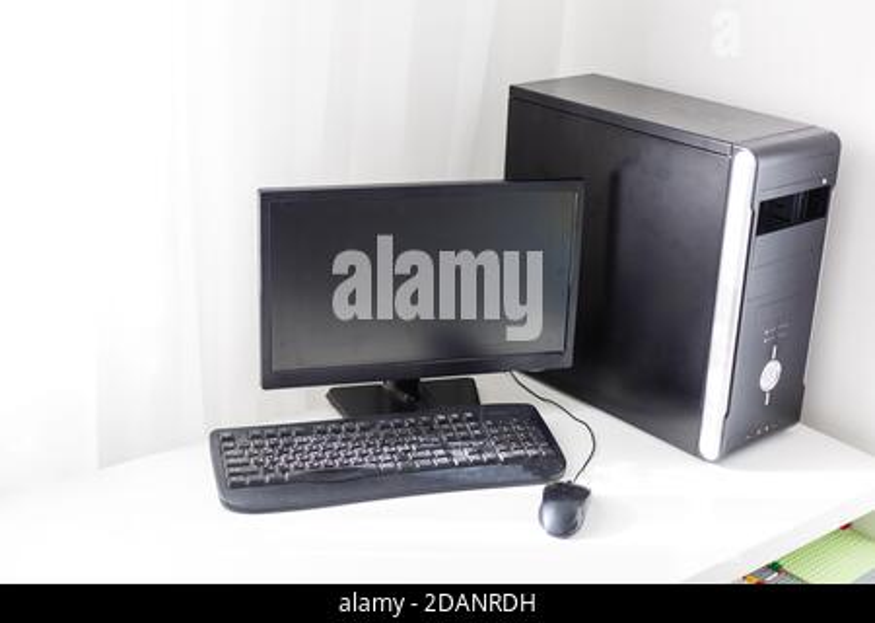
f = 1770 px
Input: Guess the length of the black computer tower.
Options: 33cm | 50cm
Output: 50cm
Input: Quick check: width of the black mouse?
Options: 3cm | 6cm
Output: 6cm
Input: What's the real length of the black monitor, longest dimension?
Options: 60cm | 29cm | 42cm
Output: 42cm
